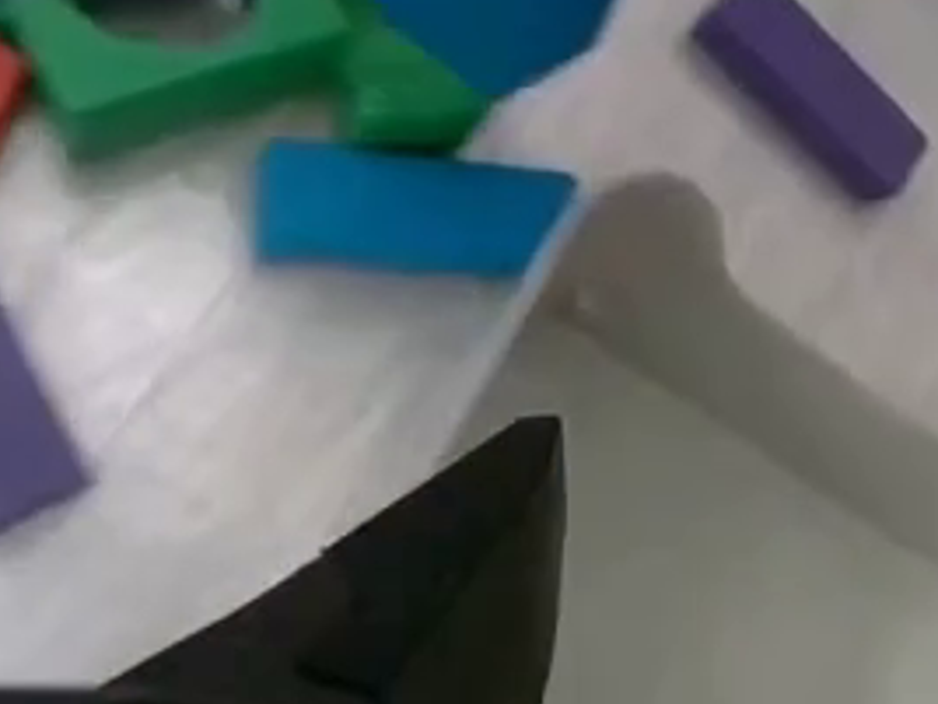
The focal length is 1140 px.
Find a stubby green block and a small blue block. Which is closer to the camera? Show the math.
Stubby green block: at (131, 89), depth ≈ 22.6 cm
Small blue block: at (411, 215), depth ≈ 25.9 cm
Compare the depths: 22.6 < 25.9
Closer: stubby green block
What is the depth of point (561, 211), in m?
0.278
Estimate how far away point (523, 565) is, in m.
0.087
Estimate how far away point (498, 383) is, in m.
0.273
